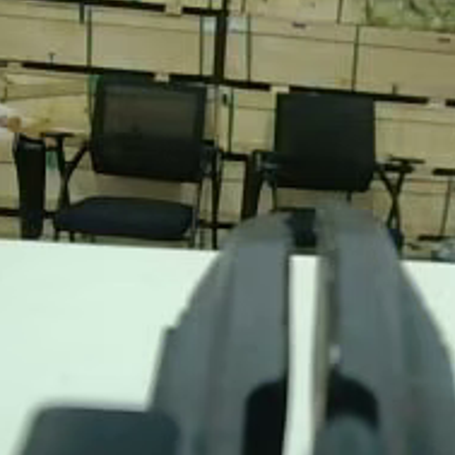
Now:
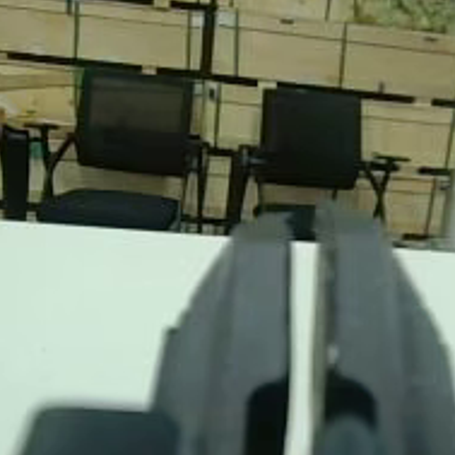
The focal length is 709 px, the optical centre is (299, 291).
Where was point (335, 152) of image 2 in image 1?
[349, 155]
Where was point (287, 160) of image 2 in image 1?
[301, 163]
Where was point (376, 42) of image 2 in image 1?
[389, 43]
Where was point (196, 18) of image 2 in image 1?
[208, 23]
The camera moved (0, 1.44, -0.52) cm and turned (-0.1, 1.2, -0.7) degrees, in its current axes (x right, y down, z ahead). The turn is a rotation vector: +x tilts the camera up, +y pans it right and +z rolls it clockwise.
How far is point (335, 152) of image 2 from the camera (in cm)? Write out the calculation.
Match in image 1: (349, 155)
Lens distortion: small
With the camera's turn undone = (349, 155) rotated by (0.1, -1.2, 0.7) degrees = (336, 154)
Parallax in y = 154 - 152 = 2 px, too small to triangulate
Depth by eye ~ 272.3 cm
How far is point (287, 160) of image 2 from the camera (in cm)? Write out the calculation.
Match in image 1: (301, 163)
Lens distortion: small
With the camera's turn undone = (301, 163) rotated by (0.1, -1.2, 0.7) degrees = (288, 162)
Parallax in y = 162 - 160 = 2 px, too small to triangulate
Depth by eye ~ 269.1 cm
